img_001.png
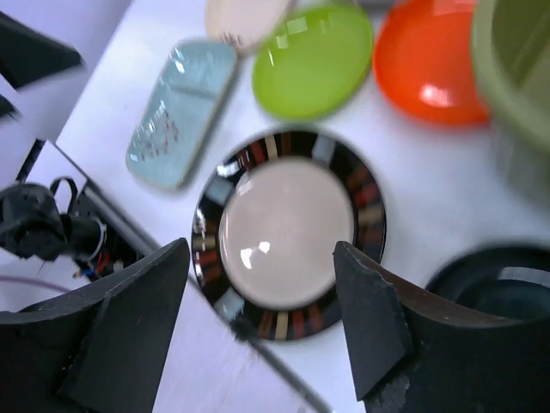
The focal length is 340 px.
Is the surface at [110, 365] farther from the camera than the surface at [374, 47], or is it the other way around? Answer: surface at [374, 47]
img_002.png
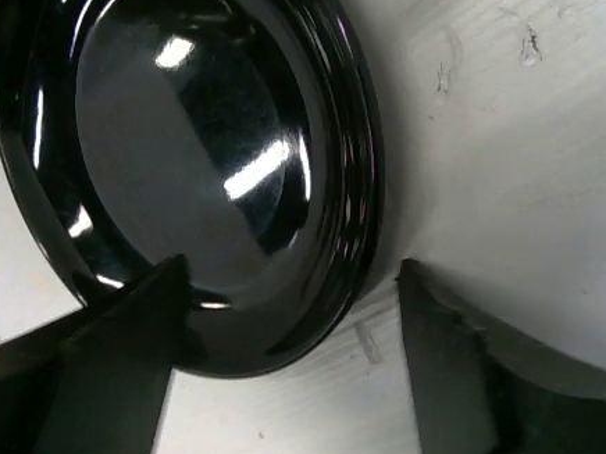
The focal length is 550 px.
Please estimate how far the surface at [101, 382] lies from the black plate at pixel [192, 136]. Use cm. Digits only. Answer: 8.7
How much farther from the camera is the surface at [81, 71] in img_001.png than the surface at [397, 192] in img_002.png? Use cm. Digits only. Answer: 53.3
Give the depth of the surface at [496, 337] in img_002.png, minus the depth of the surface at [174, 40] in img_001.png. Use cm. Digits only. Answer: -45.1
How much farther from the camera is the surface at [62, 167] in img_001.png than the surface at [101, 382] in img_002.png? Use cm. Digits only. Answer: 53.0
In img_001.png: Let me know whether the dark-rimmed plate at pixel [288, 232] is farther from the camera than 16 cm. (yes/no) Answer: yes
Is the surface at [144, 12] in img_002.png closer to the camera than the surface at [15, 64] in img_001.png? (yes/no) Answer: yes
